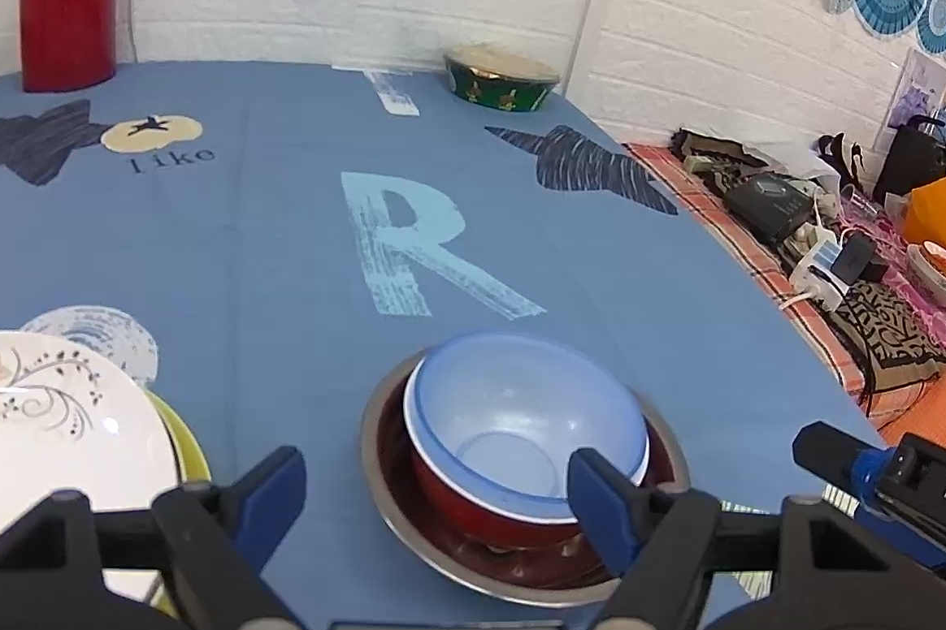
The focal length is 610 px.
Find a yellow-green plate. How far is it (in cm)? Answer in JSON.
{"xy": [187, 446], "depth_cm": 24.2}
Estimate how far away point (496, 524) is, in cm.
22.3
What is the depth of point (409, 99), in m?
0.736
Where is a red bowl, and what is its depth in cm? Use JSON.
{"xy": [472, 507], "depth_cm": 22.0}
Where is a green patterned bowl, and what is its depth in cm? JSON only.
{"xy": [500, 78], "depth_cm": 73.0}
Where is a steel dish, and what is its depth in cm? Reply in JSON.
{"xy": [398, 519], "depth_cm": 21.5}
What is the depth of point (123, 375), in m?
0.244
